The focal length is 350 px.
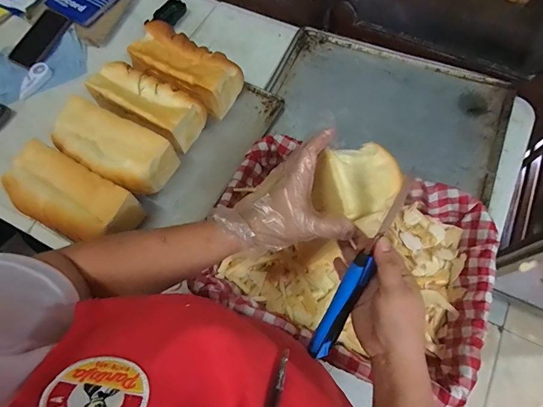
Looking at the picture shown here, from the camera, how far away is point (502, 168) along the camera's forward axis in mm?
639

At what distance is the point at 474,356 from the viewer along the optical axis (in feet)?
1.47

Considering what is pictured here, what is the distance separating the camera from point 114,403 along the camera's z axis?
18.2 cm

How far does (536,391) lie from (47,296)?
55.67 inches

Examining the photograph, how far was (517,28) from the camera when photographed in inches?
29.53

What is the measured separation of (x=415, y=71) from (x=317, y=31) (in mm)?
234

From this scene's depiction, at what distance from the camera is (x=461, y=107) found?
689mm

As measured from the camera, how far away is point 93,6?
0.82 meters

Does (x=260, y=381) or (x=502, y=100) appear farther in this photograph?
(x=502, y=100)

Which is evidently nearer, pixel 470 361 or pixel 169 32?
pixel 470 361

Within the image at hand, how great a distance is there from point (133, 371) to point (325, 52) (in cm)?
74.1

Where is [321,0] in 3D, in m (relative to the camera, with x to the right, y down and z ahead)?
(0.107, -0.433, 0.740)

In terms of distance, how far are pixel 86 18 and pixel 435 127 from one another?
83.0 cm

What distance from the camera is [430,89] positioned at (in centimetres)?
71.4

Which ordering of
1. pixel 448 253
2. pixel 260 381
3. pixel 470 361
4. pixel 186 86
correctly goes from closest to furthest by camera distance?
pixel 260 381
pixel 470 361
pixel 448 253
pixel 186 86

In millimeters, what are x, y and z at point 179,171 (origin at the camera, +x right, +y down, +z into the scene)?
(-178, -63, 676)

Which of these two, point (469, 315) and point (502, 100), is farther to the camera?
point (502, 100)

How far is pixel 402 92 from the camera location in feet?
2.37

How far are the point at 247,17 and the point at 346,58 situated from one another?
0.27 meters

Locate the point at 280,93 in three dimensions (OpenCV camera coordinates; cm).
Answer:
(1.8, -23.3, 73.6)

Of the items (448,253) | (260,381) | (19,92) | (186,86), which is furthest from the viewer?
(19,92)

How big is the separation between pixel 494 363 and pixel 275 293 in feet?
3.43

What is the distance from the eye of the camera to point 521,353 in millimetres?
1165
